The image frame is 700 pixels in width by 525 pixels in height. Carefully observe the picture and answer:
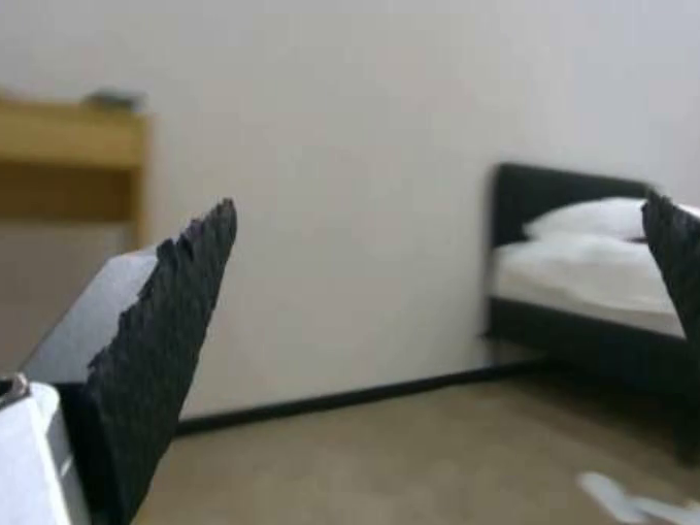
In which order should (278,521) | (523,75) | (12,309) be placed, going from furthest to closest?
1. (523,75)
2. (12,309)
3. (278,521)

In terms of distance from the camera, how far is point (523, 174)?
2.468m

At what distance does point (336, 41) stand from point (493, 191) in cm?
95.8

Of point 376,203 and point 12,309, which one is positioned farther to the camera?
point 376,203

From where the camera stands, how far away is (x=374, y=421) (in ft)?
6.453

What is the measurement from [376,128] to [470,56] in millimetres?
602

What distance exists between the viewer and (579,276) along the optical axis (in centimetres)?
195.8

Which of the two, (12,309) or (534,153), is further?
(534,153)

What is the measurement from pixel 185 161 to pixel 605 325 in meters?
1.610

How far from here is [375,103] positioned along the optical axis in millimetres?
2115

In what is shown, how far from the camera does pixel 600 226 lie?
2154 millimetres

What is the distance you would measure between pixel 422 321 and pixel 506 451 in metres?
0.656

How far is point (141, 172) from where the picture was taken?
134.6cm

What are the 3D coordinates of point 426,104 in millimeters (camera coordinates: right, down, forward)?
(351, -539, 2234)

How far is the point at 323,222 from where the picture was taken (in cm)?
203.4

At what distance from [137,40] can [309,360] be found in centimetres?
104.8

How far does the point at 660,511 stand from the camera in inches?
52.53

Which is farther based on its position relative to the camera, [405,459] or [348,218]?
[348,218]

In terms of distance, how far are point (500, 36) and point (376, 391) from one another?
56.36 inches

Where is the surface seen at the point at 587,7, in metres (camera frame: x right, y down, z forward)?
(1.365, -1.099, 2.701)

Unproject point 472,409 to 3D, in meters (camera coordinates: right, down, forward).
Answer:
(0.514, 0.456, 2.075)

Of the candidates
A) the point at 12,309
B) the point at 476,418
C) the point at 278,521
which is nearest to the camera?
the point at 278,521

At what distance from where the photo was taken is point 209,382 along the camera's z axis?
6.102 feet
